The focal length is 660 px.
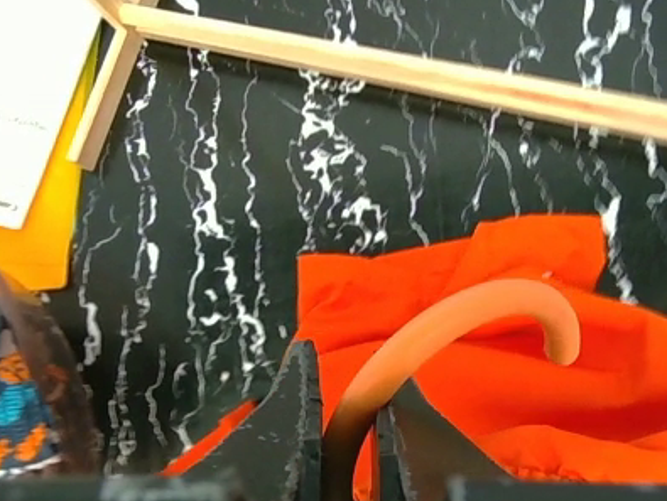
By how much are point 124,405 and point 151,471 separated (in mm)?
58

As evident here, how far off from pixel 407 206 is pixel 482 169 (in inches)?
2.56

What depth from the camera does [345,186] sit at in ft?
1.78

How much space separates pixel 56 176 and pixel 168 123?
11.1 centimetres

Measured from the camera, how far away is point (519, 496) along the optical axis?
33 mm

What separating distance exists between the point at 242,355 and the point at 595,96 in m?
0.33

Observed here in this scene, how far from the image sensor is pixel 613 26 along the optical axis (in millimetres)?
521

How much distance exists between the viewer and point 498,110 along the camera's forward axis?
0.53 metres

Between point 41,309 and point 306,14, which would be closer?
point 41,309

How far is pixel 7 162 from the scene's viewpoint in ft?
1.98

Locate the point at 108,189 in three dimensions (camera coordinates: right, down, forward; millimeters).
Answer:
(-197, -53, 590)

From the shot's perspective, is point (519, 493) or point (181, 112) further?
point (181, 112)

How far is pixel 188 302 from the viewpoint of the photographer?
1.807 ft

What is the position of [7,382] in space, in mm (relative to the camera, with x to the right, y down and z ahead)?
(-200, 81, 409)

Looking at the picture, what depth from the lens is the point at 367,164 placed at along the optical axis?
1.778ft

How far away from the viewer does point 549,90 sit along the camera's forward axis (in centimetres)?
47.9

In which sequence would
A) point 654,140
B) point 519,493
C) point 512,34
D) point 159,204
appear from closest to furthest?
point 519,493
point 654,140
point 512,34
point 159,204

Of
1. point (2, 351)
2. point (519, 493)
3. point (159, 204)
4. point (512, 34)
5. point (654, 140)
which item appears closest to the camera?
point (519, 493)

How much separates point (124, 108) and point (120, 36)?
6.2 cm

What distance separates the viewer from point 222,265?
1.807 feet

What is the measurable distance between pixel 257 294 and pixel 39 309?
17.3 cm

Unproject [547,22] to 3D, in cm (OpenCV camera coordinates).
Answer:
(17.3, -18.4, 53.3)

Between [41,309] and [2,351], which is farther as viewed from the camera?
[41,309]
